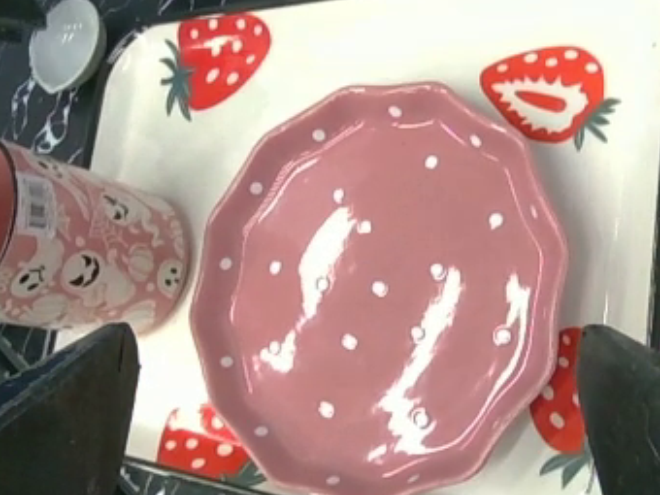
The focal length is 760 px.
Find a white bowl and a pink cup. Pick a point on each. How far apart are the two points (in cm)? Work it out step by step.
White bowl: pixel (65, 49), depth: about 51.6 cm
Pink cup: pixel (26, 241), depth: about 33.9 cm
Difference in the image plane: about 14.1 cm
Depth difference = 51.6 - 33.9 = 17.7 cm
Total distance = sqrt(difference in the image plane^2 + depth difference^2) = sqrt(14.1^2 + 17.7^2) = 22.6 cm
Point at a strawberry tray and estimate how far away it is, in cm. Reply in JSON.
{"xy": [569, 53], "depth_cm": 34.5}
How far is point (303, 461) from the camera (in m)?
0.355
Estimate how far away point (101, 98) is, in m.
0.487
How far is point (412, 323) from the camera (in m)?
0.346
